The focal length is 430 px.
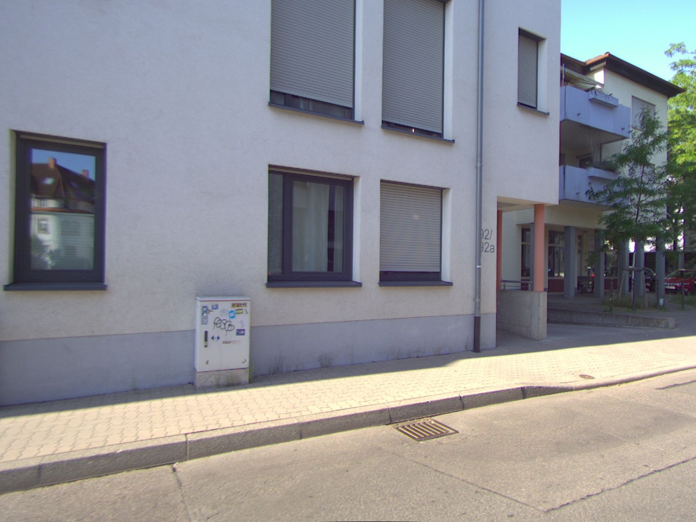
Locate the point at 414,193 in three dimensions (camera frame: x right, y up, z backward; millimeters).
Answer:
(1125, 1085, -7141)

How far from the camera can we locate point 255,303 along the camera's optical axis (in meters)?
5.71

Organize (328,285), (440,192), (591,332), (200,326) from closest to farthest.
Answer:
1. (200,326)
2. (328,285)
3. (440,192)
4. (591,332)

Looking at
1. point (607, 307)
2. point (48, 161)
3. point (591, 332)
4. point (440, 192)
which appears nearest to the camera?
point (440, 192)

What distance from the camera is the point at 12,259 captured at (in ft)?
15.7

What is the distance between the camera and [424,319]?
699 cm

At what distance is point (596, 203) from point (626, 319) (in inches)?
281

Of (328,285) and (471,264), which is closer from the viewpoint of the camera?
(328,285)

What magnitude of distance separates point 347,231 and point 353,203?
42 centimetres

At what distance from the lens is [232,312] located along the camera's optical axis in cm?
526

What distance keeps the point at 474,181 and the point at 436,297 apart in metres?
2.07

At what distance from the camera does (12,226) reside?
478 cm

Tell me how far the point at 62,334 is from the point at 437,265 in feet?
17.4

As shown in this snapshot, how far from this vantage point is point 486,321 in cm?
757

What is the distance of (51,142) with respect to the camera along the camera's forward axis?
4.92 m

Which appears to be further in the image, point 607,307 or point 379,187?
point 607,307

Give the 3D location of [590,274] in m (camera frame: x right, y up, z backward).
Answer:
(10.54, -0.57, -17.92)

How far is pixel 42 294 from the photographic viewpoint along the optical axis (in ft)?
15.4

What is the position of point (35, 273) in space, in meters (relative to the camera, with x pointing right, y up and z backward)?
(-3.38, -0.13, -4.87)

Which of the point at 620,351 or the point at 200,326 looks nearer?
the point at 200,326

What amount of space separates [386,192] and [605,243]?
13.0 metres

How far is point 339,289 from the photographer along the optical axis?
20.5 feet

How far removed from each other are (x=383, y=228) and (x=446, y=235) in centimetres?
118
